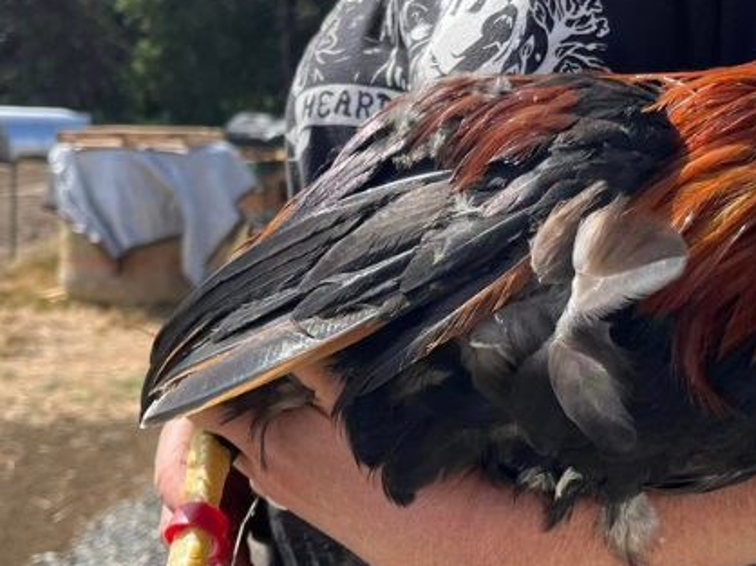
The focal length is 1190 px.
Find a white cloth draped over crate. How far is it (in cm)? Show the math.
Position in the image: (151, 198)
Edges: (46, 188), (239, 208)
Span in the image = √((239 - 46)² + (208 - 188)²) = 194 px
Real span ≈ 75.0 cm
Distance = focal length × real span / span in the image = 1190 × 75.0 / 194 = 460.1 cm
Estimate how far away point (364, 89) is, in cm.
89.3
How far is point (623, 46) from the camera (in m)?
0.75
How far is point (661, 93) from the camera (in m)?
0.71
